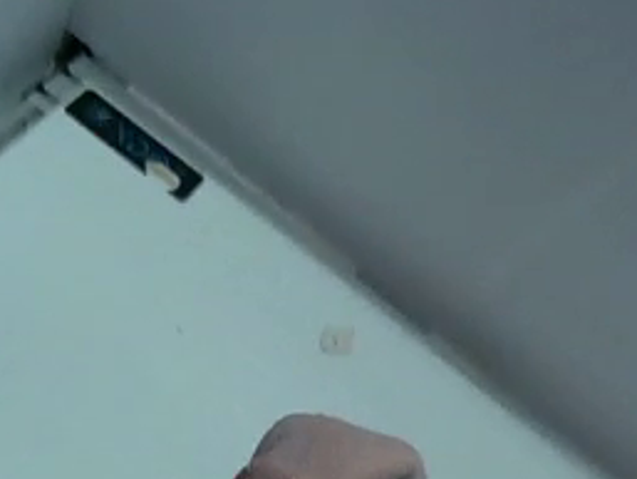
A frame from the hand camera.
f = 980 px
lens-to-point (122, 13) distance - 76 cm
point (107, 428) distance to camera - 62 cm
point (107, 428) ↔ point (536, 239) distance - 32 cm
